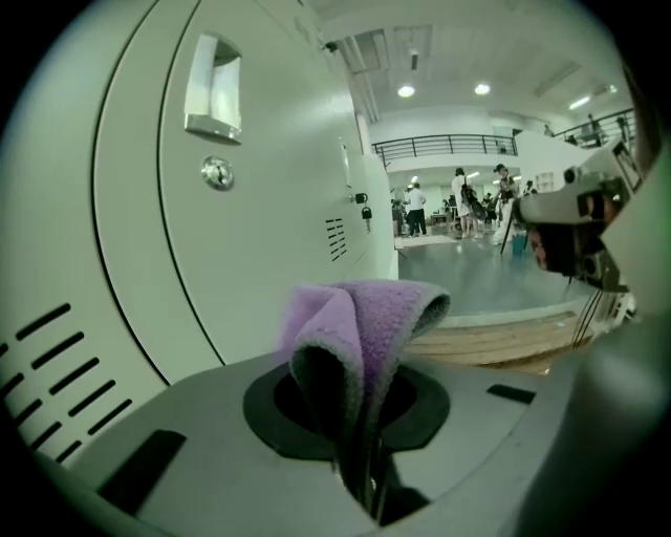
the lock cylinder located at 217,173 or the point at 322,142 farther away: The point at 322,142.
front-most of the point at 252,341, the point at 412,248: The point at 252,341.
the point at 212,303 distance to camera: 7.0 cm.
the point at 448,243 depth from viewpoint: 280.6 cm.
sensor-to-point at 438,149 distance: 443.4 cm.
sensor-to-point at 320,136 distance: 19.3 cm.
